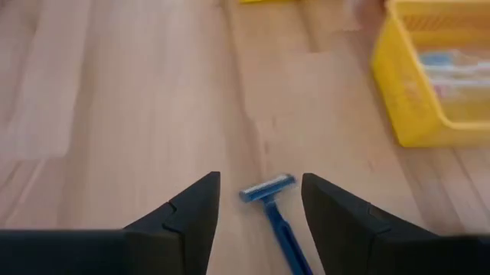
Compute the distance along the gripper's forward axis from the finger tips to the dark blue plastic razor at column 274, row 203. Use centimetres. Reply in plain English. Only counting the approach direction, the dark blue plastic razor at column 274, row 203 is forward of the fingertip plane by 5.0 centimetres.
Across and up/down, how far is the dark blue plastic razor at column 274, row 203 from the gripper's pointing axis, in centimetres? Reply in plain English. The alignment correction needed for the dark blue plastic razor at column 274, row 203 in the tool frame is 1.1 centimetres to the right and 4.7 centimetres down.
